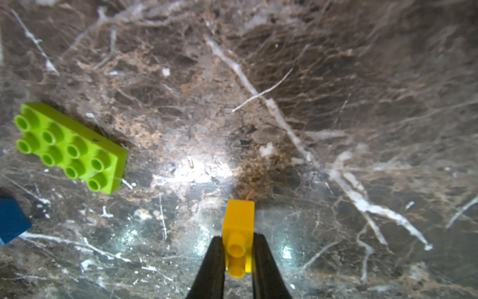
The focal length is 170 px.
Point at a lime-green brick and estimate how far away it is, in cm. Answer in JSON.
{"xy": [68, 146], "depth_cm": 10.1}
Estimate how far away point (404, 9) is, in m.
0.067
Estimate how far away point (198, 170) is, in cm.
11.0
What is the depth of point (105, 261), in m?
0.163
